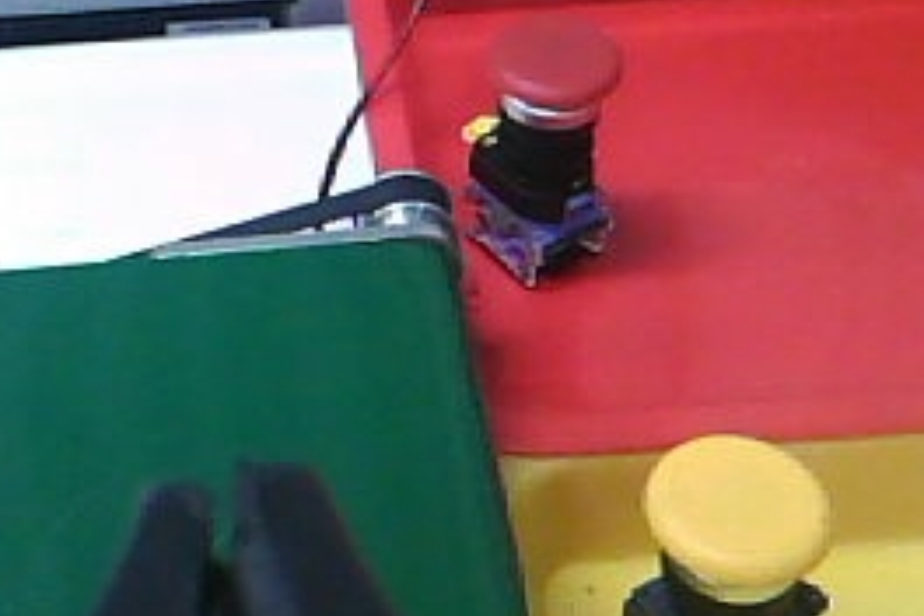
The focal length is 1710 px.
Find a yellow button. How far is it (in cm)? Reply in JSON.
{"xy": [733, 505], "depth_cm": 35.8}
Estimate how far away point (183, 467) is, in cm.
38.6
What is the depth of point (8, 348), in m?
0.417
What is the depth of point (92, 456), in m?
0.390
